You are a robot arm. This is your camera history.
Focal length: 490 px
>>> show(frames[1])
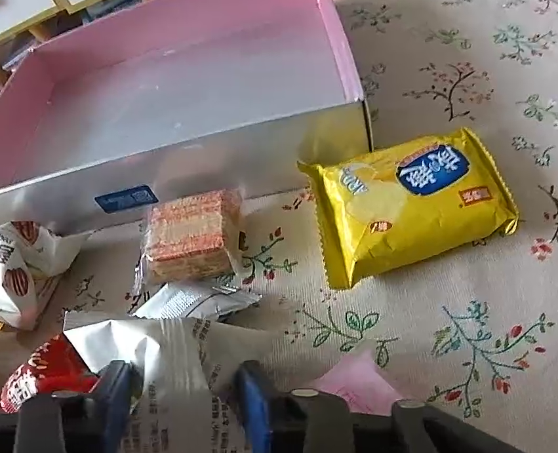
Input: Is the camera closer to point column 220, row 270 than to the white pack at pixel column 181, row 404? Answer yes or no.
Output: no
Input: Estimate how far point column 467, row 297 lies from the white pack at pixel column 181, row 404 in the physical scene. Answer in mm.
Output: 122 mm
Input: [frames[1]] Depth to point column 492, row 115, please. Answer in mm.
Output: 244 mm
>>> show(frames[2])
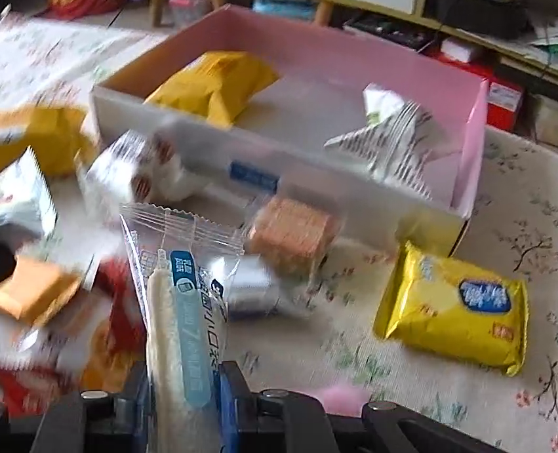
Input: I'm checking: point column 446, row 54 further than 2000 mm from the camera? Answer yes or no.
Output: no
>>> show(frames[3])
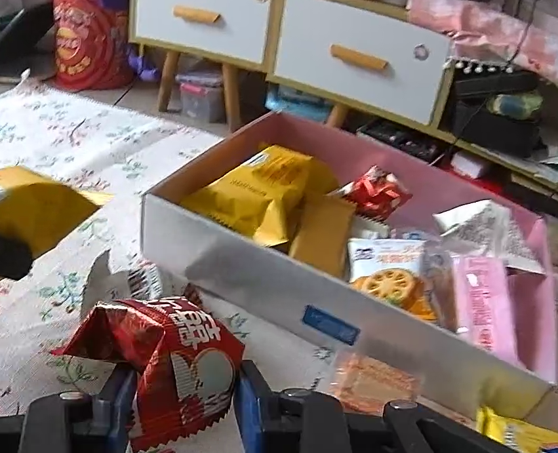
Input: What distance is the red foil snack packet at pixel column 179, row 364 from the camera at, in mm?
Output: 121 mm
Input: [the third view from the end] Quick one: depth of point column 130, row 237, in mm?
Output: 249 mm
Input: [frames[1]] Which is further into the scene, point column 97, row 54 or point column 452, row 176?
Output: point column 97, row 54
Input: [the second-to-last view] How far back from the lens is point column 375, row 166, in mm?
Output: 301 mm
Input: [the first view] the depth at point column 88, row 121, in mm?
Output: 337 mm
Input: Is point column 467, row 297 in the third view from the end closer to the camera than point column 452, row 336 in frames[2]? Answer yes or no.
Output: yes
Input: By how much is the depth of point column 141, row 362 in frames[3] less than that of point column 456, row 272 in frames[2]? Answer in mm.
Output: 125 mm
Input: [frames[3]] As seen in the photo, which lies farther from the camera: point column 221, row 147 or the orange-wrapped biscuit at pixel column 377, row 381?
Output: point column 221, row 147
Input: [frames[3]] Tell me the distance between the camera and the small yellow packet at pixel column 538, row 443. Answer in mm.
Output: 208 mm
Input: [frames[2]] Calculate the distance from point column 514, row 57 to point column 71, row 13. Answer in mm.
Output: 1222 mm
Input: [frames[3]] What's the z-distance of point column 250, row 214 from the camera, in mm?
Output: 304 mm
